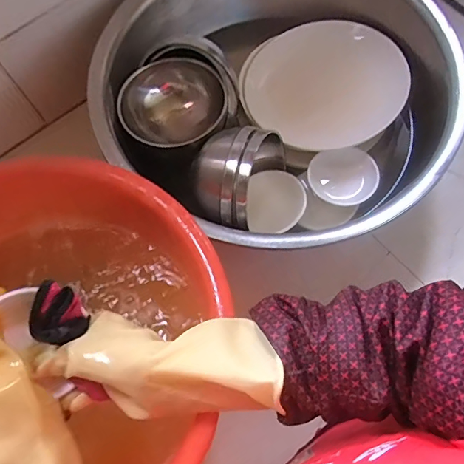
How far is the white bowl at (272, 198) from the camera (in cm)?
60.1
